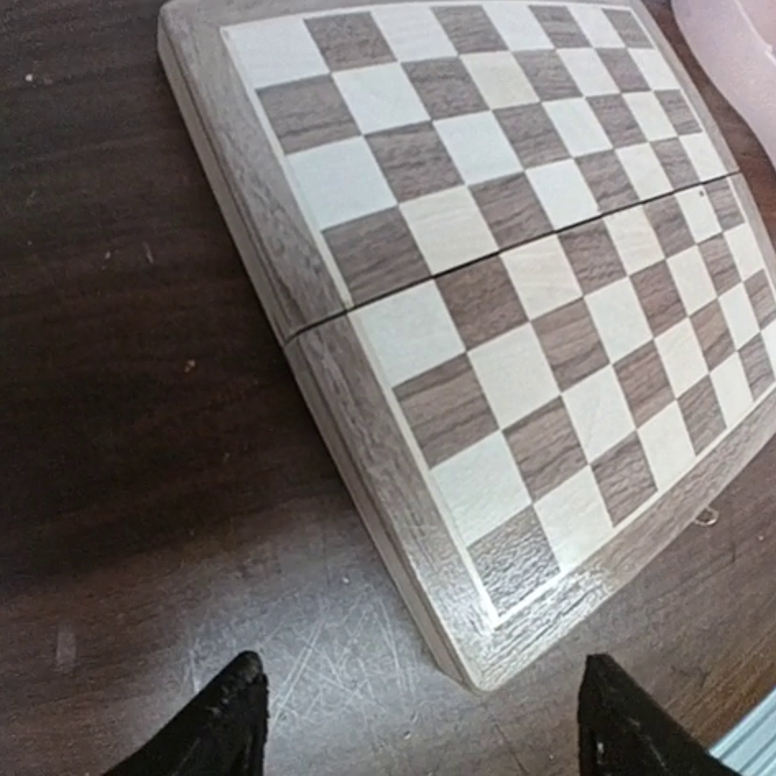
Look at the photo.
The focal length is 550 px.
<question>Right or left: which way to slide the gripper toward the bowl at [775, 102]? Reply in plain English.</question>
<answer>Relative to my fingers, the bowl at [775, 102] is on my right.</answer>
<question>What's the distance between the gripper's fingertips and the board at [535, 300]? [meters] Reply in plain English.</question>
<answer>The board at [535, 300] sits 0.149 meters from the gripper's fingertips.</answer>
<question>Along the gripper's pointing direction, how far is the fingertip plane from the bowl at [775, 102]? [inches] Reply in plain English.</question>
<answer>Looking down the gripper's axis, the fingertips are behind the bowl at [775, 102] by 12.7 inches.</answer>
